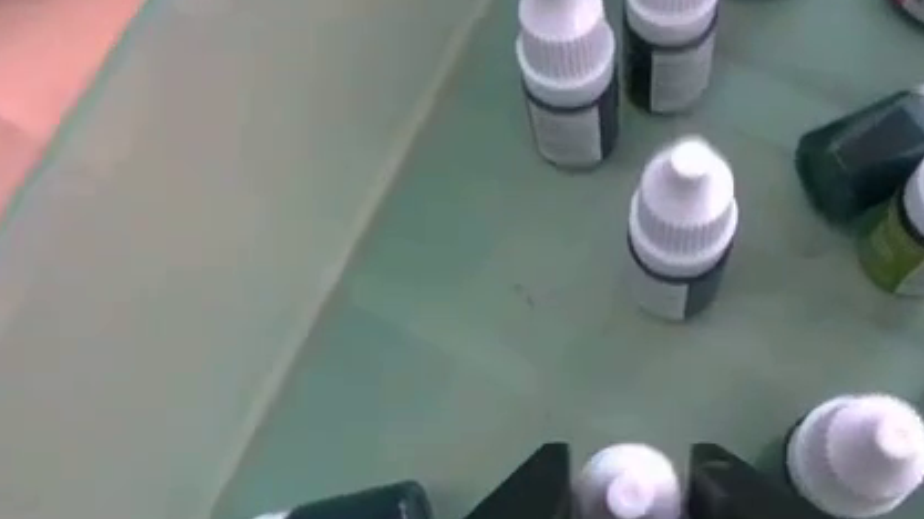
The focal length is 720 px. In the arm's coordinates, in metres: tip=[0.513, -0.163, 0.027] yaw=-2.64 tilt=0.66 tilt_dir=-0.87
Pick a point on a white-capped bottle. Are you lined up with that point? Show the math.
White-capped bottle: pixel (568, 36)
Where the gripper would land if lowered straight down: (638, 469)
Error right in the picture ≈ -0.009 m
Error up in the picture ≈ 0.071 m
Picture right, in the arm's axes = (cos(yaw), sin(yaw)) = (cos(-2.64), sin(-2.64)) = (-0.877, -0.481)
Picture up, in the arm's axes = (-sin(yaw), cos(yaw)) = (0.481, -0.877)
Move = error right × picture right + error up × picture up = -0.009 × (-0.877, -0.481) + 0.071 × (0.481, -0.877) = (0.042, -0.058) m
Target = tip + move = (0.513, -0.163) + (0.042, -0.058) = (0.555, -0.221) m
Distance to move = √(0.042² + (-0.058)²) = 0.072 m
Lined up (within 0.02 m)? 0.072 ≥ 0.02, so no
